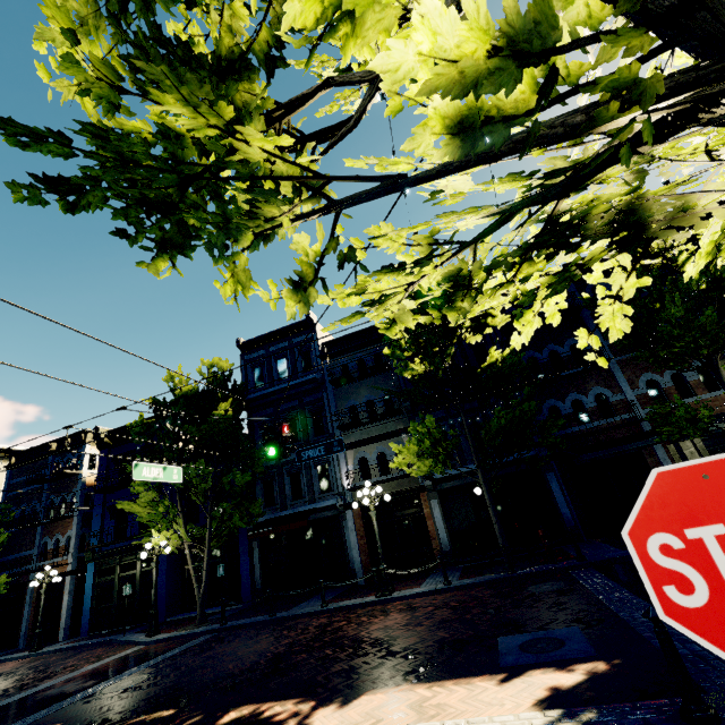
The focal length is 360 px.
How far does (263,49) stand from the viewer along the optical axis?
73.1 inches

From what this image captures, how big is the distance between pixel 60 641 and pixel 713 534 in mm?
29268

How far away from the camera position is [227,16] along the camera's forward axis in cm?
178

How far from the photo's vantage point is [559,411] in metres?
16.3

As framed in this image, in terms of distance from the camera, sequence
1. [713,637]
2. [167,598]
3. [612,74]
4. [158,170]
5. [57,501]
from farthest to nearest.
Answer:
1. [57,501]
2. [167,598]
3. [158,170]
4. [612,74]
5. [713,637]

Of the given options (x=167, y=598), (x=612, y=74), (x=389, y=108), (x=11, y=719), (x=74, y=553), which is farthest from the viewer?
(x=74, y=553)

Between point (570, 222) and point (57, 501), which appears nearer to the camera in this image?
point (570, 222)

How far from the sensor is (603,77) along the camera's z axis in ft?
3.48

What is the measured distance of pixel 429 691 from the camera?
5.07m

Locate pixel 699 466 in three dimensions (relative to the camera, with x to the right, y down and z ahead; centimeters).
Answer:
(84, 26, 90)

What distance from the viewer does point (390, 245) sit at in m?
2.40

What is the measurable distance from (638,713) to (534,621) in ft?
11.9

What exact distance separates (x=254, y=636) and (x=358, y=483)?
25.9 feet

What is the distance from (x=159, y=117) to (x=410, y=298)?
1042 cm

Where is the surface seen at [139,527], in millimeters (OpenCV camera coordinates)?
(-12828, 9499, 20891)

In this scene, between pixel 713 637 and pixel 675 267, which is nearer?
pixel 713 637

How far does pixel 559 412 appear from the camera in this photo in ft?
53.6

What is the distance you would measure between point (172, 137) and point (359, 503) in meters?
17.1

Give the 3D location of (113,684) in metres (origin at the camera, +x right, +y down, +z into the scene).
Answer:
(-6.18, 8.01, 9.01)

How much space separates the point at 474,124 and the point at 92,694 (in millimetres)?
13257

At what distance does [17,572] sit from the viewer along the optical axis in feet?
74.1

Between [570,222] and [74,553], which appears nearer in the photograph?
[570,222]

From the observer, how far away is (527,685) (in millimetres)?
4652
